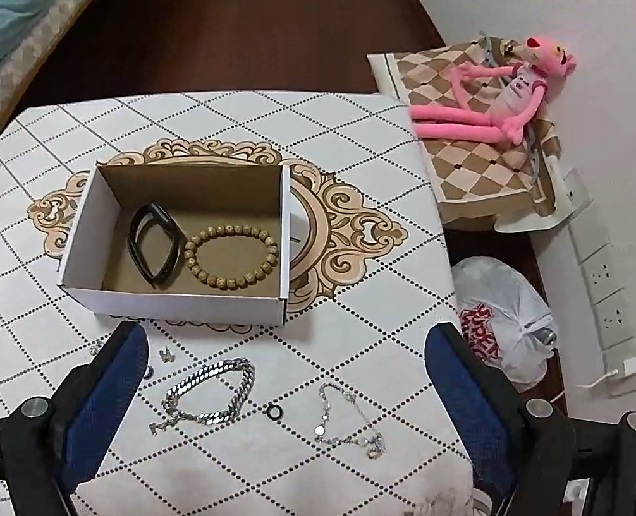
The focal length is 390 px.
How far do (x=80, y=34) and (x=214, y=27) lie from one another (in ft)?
1.970

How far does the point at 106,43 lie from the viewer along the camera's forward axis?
1169 mm

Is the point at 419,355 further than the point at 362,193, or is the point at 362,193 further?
the point at 362,193

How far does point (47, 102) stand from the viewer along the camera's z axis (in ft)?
3.333

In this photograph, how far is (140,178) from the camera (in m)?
0.323

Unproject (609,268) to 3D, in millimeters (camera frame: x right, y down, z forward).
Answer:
(533, 33, 565)

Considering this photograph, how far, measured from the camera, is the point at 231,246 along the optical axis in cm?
35.8

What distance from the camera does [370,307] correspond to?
1.140 ft

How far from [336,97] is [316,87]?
0.735 meters

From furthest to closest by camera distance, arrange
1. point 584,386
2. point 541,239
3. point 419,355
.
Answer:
point 541,239
point 584,386
point 419,355

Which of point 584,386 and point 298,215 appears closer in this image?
point 298,215

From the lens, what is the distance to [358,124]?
445 millimetres

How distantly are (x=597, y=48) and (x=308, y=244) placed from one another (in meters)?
0.663

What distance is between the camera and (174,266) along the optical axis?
344 mm

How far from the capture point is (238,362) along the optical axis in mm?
313

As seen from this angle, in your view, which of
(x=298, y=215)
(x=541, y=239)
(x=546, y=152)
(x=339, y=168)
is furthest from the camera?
(x=541, y=239)

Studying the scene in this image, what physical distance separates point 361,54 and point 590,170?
908mm

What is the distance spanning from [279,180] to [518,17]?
835 mm

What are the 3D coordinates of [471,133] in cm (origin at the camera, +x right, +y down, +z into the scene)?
(32.9, -25.4, 74.7)

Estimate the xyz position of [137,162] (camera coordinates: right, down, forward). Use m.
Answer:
(-0.202, -0.106, 0.395)

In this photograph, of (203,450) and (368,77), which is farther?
(368,77)

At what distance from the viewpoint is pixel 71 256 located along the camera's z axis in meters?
0.269
